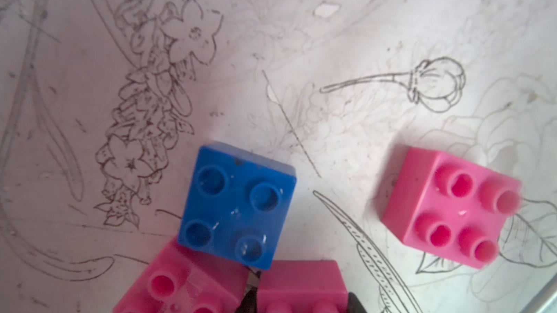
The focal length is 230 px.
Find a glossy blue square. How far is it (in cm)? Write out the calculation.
Location: (243, 186)
Edge pixels: (189, 190), (284, 219)
Size in pixels = √((284 − 189)² + (219 − 190)²) = 99 px
Physical size ≈ 3.1 cm
Distance from the camera = focal length × physical size ÷ size in pixels = 230 × 3.1 ÷ 99 = 7.2 cm
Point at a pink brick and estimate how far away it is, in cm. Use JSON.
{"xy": [453, 201], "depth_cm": 7.7}
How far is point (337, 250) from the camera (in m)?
0.099
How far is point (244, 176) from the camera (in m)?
0.072
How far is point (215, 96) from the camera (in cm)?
8.6
